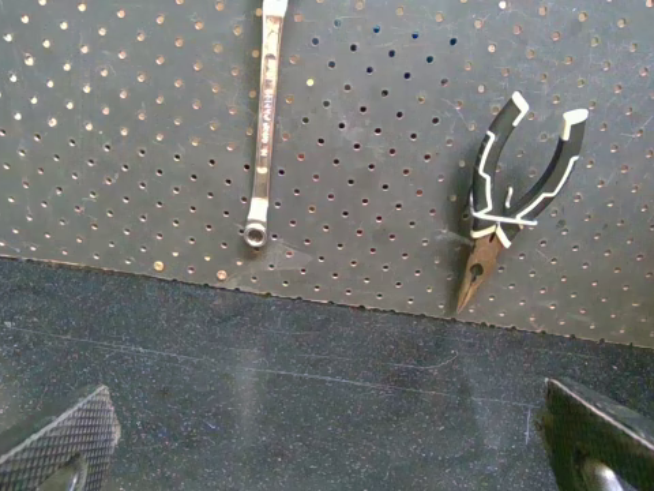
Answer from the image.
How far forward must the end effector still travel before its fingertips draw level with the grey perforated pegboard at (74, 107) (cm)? 24.7 centimeters
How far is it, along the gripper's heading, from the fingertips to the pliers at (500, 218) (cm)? 21.4 centimeters
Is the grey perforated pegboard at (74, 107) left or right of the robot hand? left
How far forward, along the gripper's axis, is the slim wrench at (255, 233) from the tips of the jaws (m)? 0.238 meters
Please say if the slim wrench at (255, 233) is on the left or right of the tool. left
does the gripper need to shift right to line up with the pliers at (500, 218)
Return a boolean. true
